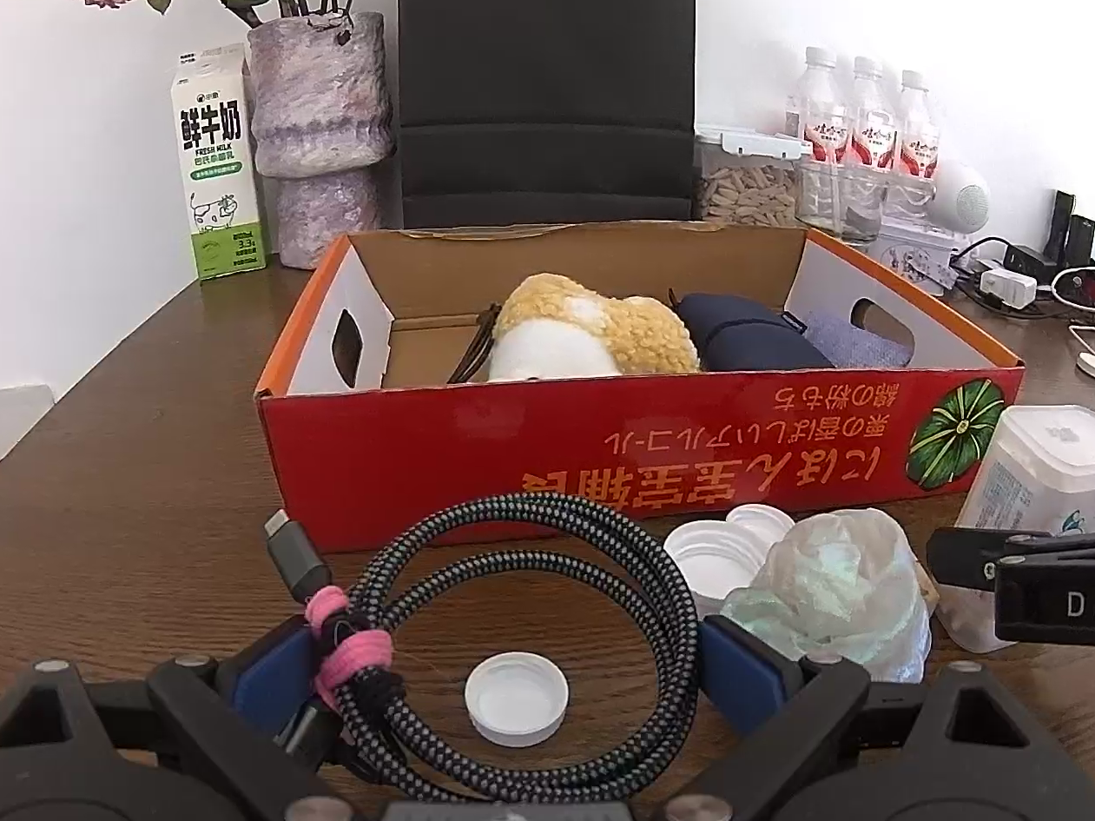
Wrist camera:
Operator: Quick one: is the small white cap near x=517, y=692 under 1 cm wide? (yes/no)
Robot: no
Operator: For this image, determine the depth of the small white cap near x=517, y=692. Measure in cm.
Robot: 18.3 cm
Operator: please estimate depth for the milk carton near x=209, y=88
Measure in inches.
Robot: 18.9 in
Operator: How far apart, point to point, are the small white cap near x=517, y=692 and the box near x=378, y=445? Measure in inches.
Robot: 3.7 in
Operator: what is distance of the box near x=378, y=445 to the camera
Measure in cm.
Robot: 21.6 cm
